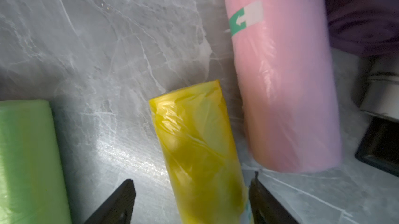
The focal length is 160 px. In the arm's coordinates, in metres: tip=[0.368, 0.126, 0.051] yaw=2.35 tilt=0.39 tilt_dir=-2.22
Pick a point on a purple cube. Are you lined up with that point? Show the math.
Purple cube: at (372, 4)
Spot straight below the gripper: (192, 188)
Gap right in the image ≈ 0.081 m
Gap up in the image ≈ 0.092 m
Image right, in the arm's axes = (cos(yaw), sin(yaw)) = (cos(2.35), sin(2.35)) = (-0.703, 0.711)
Image up, in the arm's axes = (-sin(yaw), cos(yaw)) = (-0.711, -0.703)
Move = gap right × image right + gap up × image up = 0.081 × (-0.703, 0.711) + 0.092 × (-0.711, -0.703) = (-0.122, -0.007) m
Target = tip + move = (0.368, 0.126) + (-0.122, -0.007) = (0.246, 0.119) m
Length of the move = √((-0.122)² + (-0.007)²) = 0.122 m
Lined up (within 0.02 m)? 0.122 ≥ 0.02, so no
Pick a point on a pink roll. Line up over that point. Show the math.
Pink roll: at (281, 82)
Spot straight below the gripper: (192, 188)
Gap right in the image ≈ 0.047 m
Gap up in the image ≈ 0.060 m
Image right, in the arm's axes = (cos(yaw), sin(yaw)) = (cos(2.35), sin(2.35)) = (-0.703, 0.711)
Image up, in the arm's axes = (-sin(yaw), cos(yaw)) = (-0.711, -0.703)
Move = gap right × image right + gap up × image up = 0.047 × (-0.703, 0.711) + 0.060 × (-0.711, -0.703) = (-0.076, -0.009) m
Target = tip + move = (0.368, 0.126) + (-0.076, -0.009) = (0.292, 0.117) m
Length of the move = √((-0.076)² + (-0.009)²) = 0.077 m
Lined up to begin with (within 0.02 m)? 0.077 ≥ 0.02, so no
